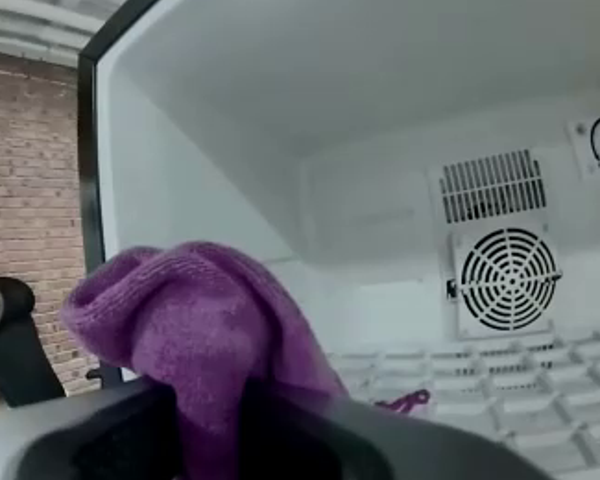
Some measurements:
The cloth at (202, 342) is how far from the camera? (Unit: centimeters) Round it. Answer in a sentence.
The cloth at (202, 342) appears at a camera distance of 8 centimeters.

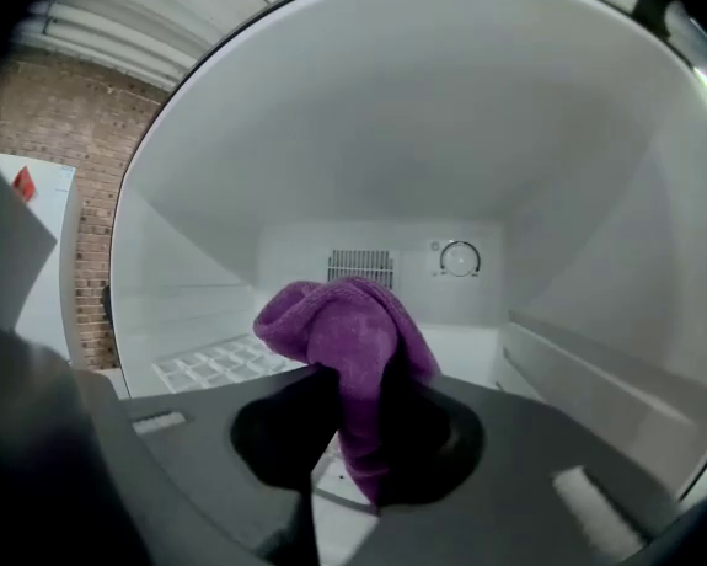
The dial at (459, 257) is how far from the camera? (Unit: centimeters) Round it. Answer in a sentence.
The dial at (459, 257) appears at a camera distance of 18 centimeters.

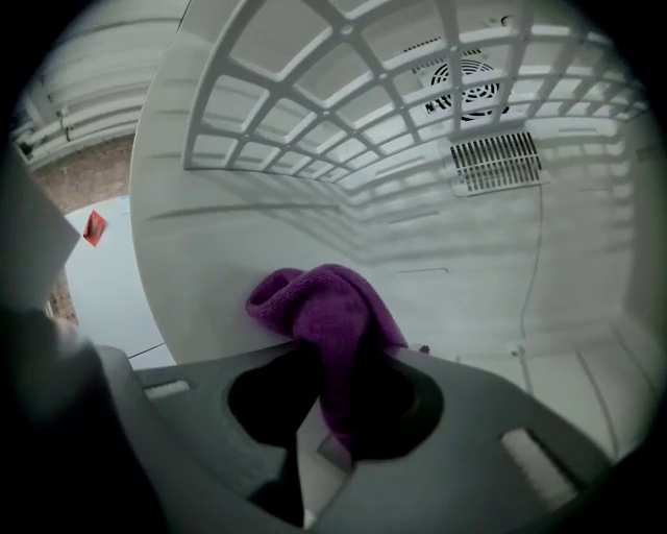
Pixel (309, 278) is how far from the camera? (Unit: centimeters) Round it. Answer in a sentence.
Pixel (309, 278) appears at a camera distance of 9 centimeters.

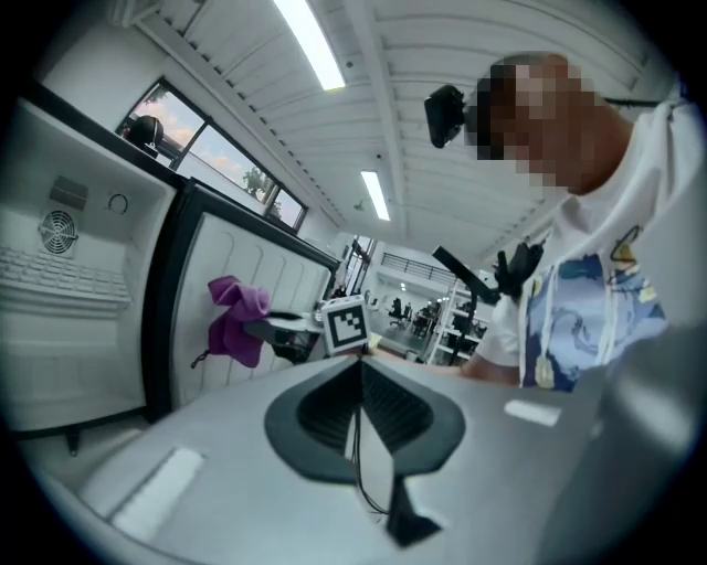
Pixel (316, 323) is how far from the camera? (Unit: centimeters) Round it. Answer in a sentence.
Pixel (316, 323) appears at a camera distance of 23 centimeters.

